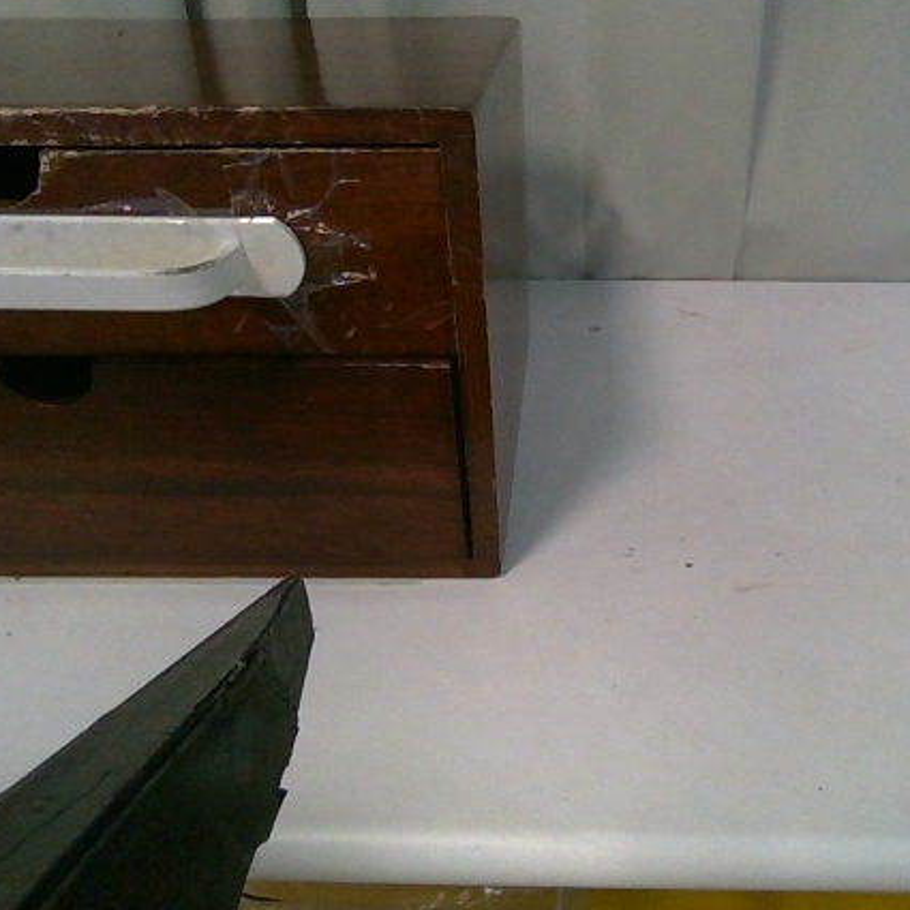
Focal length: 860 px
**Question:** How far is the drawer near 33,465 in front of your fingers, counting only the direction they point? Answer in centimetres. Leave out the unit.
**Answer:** 21.7

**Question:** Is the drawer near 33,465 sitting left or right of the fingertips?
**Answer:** left

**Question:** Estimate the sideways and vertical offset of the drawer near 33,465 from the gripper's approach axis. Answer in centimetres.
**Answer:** left 23.5, down 12.8

